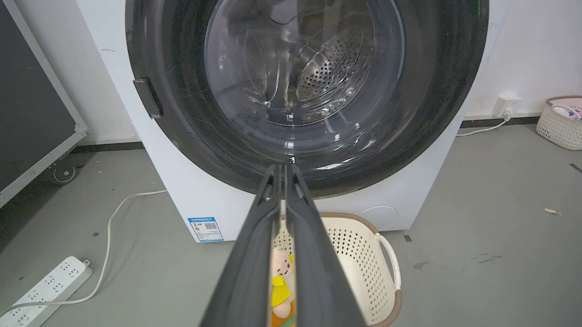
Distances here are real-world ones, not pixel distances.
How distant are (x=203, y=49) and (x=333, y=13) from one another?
0.204m

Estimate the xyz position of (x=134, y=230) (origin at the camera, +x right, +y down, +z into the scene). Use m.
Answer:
(-0.505, 0.233, 0.715)

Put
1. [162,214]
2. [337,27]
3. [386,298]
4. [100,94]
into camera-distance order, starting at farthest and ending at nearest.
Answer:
[100,94], [162,214], [386,298], [337,27]

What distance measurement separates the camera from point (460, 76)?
0.305 meters

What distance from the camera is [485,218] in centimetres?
65.8

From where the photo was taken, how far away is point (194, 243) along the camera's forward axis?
2.168 feet

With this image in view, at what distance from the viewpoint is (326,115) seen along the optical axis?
43.2 centimetres

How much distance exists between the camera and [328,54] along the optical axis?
0.368 m

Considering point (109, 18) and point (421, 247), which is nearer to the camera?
point (109, 18)

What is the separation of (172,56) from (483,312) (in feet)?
2.616

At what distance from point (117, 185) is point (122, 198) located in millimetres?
96

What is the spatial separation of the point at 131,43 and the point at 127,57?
2.18 inches

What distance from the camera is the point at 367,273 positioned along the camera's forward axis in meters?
0.517

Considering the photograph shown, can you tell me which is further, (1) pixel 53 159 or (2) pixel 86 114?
(2) pixel 86 114

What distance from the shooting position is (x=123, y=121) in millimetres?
990

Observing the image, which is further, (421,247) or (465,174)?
(465,174)

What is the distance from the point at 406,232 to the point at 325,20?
23.76 inches

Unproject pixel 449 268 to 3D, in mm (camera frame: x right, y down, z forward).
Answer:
(414, 283, 555)

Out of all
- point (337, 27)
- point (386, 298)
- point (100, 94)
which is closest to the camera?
point (337, 27)

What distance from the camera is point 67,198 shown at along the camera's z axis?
856 mm

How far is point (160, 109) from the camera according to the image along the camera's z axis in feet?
1.093

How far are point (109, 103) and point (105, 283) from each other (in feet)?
2.403

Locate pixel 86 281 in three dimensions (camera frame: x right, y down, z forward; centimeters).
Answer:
(-56.0, 34.1, 58.6)
